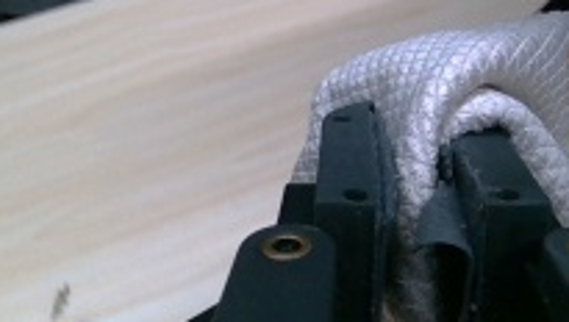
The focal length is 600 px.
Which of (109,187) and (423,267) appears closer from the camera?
(423,267)

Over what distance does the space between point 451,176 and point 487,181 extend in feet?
0.043

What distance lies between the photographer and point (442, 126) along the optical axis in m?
0.097

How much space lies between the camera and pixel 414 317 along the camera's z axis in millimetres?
87

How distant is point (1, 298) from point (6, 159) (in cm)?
8.2

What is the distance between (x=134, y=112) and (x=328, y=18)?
128mm

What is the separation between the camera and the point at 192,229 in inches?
11.15

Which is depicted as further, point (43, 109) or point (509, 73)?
point (43, 109)

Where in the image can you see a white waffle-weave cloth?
(542, 104)

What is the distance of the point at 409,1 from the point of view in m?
0.366

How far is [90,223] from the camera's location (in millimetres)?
293

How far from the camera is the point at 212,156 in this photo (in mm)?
309

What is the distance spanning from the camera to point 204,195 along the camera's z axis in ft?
0.966

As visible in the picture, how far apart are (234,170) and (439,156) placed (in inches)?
8.31

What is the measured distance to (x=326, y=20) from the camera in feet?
1.197

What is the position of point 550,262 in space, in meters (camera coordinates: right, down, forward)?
(0.031, 0.012, 0.068)

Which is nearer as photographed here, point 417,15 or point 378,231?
point 378,231

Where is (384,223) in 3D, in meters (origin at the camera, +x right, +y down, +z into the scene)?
(0.014, 0.008, 0.082)
